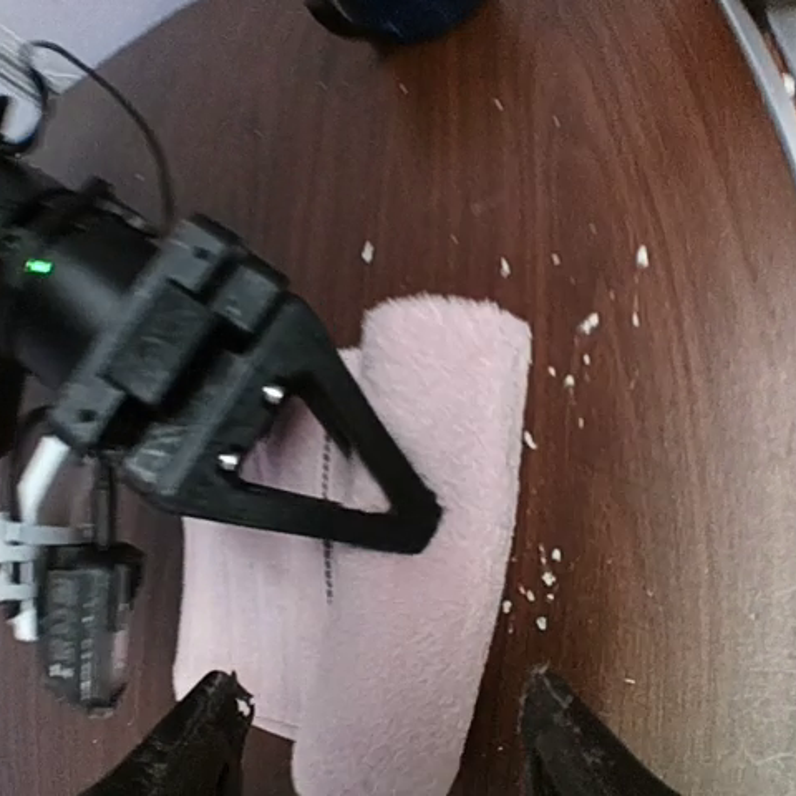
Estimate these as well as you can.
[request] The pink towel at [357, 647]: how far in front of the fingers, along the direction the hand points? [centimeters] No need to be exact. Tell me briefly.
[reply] Approx. 8cm.
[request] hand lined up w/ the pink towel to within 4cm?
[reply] No
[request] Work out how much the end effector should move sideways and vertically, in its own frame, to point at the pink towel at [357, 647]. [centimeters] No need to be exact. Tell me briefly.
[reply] The gripper should go 1cm left and 7cm down.
